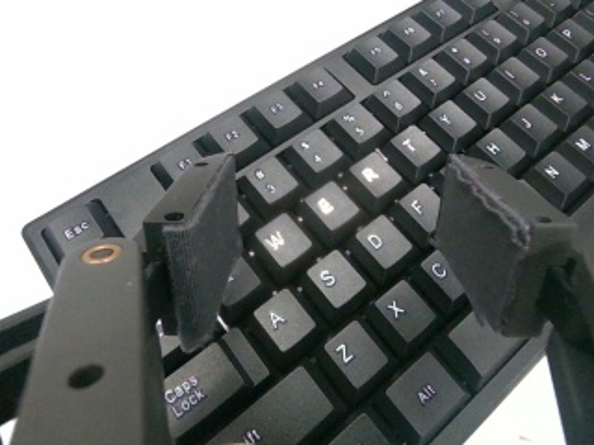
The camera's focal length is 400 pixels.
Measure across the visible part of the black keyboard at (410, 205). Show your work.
Actual span ~ 13.0 cm
Endpoints: (325, 56), (513, 384)
Span in pixels = sqrt((513 - 325)**2 + (384 - 56)**2) = 378 px
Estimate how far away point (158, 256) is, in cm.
7.3
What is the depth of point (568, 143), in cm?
14.2
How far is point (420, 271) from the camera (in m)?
0.120
